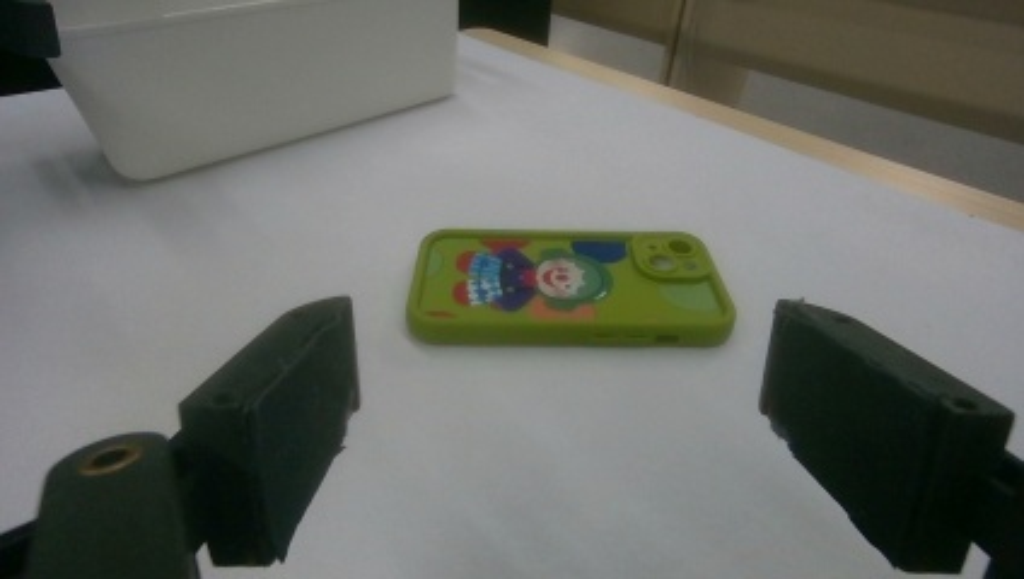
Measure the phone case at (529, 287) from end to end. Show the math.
Actual span ≈ 14.8 cm
Edges: (411, 287), (723, 287)
Span in pixels = 723 - 411 = 312 px
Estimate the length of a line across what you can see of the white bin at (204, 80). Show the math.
Actual span ≈ 25.3 cm
Edges: (66, 89), (450, 89)
Span in pixels = 450 - 66 = 384 px
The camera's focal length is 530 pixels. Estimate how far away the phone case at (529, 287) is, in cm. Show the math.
Depth = focal length * actual span / span in pixels = 530 * 14.8 / 312 = 25.1 cm
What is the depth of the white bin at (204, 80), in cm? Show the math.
Depth = focal length * actual span / span in pixels = 530 * 25.3 / 384 = 34.9 cm
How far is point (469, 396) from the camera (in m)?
0.217
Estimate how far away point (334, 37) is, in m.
0.359
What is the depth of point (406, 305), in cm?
24.0
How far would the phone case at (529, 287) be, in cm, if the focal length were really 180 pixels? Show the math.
Depth = focal length * actual span / span in pixels = 180 * 14.8 / 312 = 8.5 cm
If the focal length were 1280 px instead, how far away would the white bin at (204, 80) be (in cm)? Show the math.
Depth = focal length * actual span / span in pixels = 1280 * 25.3 / 384 = 84.3 cm
